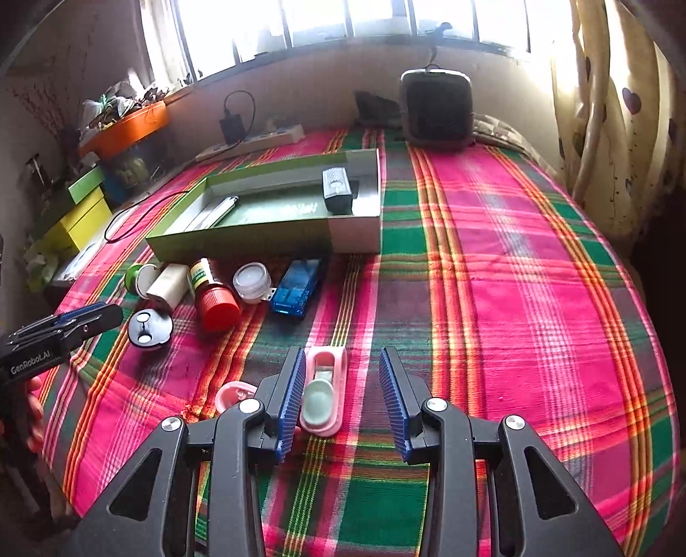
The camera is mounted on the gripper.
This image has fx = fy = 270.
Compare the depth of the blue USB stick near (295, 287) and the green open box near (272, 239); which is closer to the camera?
The blue USB stick
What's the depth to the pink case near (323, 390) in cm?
11.6 cm
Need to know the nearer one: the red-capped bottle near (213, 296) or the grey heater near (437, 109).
The red-capped bottle
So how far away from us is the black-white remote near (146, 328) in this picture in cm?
16.4 cm
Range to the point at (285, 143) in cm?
49.0 cm
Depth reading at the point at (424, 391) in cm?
8.3 cm
